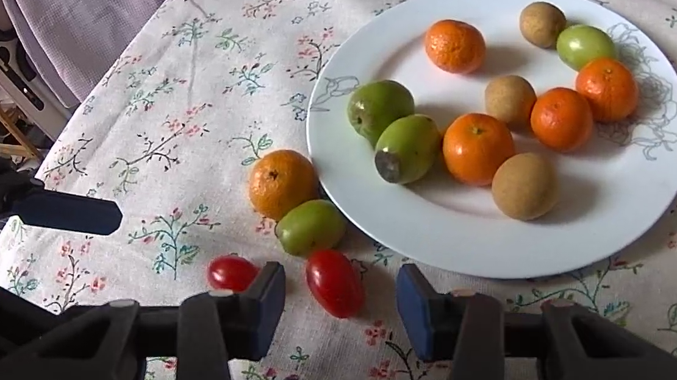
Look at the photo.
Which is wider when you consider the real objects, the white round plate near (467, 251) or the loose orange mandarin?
The white round plate.
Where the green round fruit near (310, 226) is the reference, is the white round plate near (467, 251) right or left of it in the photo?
Right.
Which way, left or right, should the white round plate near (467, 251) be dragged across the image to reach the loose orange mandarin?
Left.
